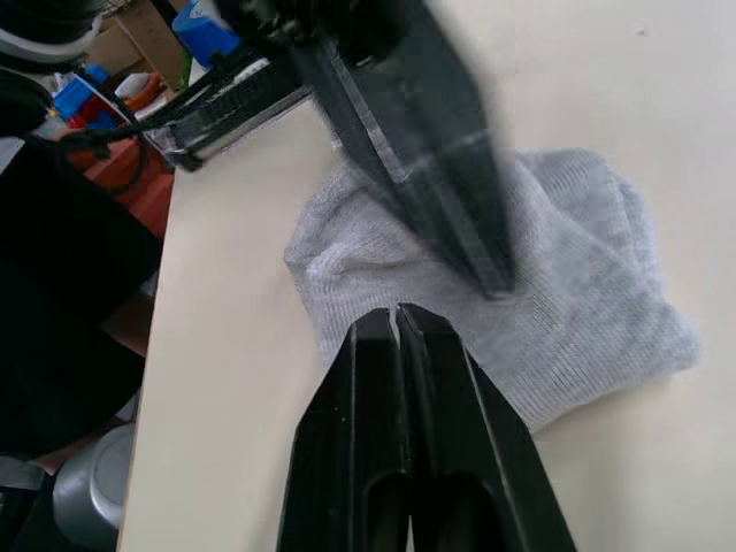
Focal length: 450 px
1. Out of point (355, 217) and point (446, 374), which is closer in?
point (446, 374)
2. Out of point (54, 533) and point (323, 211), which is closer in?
point (323, 211)
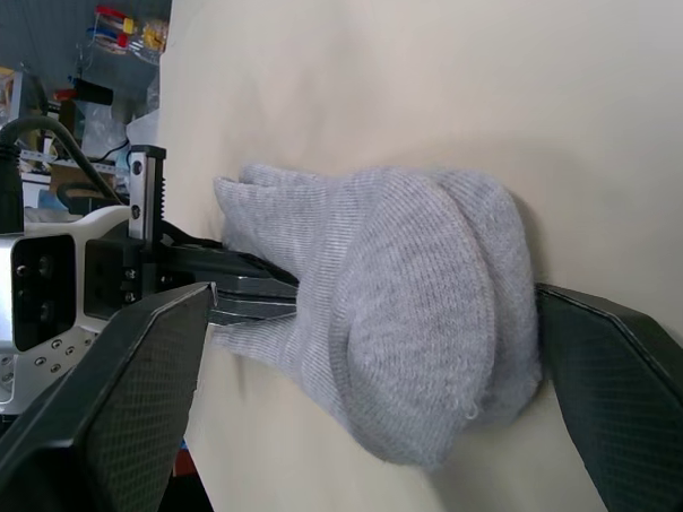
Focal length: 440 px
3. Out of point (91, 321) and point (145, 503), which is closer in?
point (145, 503)
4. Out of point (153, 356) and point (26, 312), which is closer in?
point (153, 356)
